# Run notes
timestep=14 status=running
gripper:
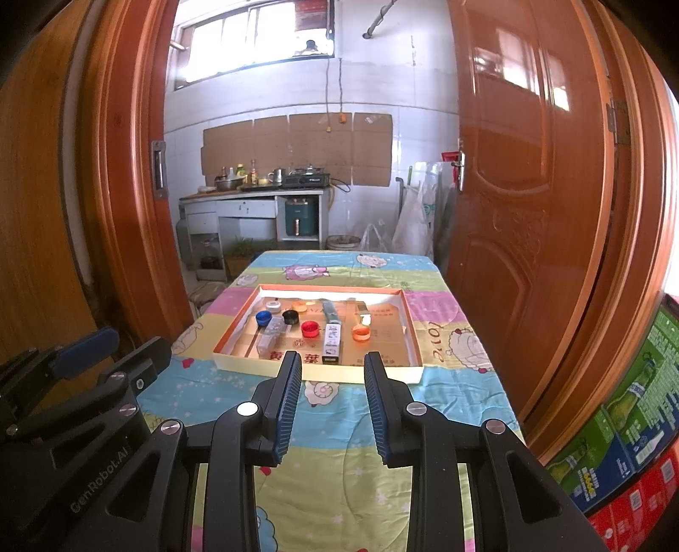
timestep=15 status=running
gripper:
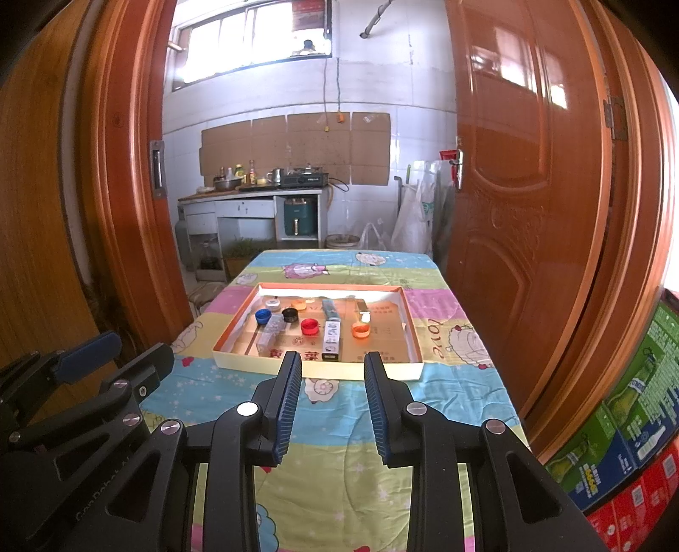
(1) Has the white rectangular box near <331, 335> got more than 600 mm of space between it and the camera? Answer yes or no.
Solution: No
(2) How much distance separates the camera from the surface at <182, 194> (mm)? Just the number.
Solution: 2279
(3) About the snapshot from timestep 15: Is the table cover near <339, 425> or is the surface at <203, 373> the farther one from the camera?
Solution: surface at <203, 373>
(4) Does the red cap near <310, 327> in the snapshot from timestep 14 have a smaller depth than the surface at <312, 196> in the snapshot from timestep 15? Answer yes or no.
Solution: Yes
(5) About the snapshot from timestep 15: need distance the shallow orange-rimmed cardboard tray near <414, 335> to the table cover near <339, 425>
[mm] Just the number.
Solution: 184
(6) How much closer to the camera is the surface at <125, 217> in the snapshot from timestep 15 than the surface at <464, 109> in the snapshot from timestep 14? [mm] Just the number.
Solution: 548
